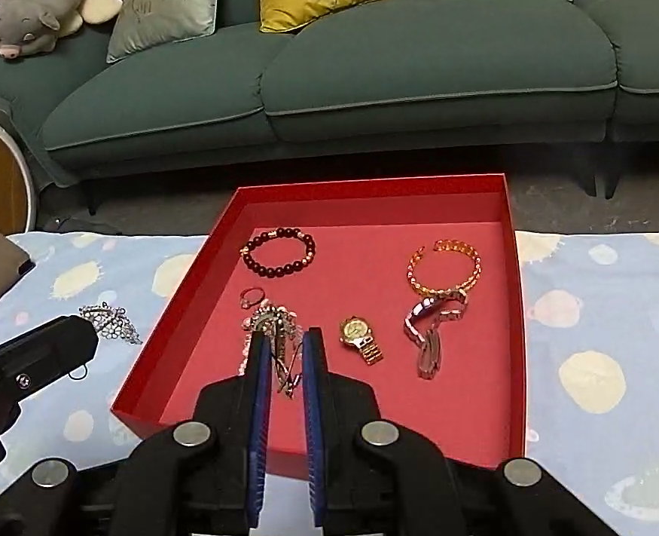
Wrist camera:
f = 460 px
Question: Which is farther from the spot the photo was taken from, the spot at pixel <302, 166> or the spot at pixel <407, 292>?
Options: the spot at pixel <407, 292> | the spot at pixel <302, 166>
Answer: the spot at pixel <302, 166>

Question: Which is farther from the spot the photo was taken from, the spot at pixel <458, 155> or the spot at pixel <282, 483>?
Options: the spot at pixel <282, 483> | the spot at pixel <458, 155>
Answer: the spot at pixel <458, 155>

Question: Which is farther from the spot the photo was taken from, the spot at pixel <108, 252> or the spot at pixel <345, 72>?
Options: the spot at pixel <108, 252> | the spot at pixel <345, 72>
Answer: the spot at pixel <345, 72>

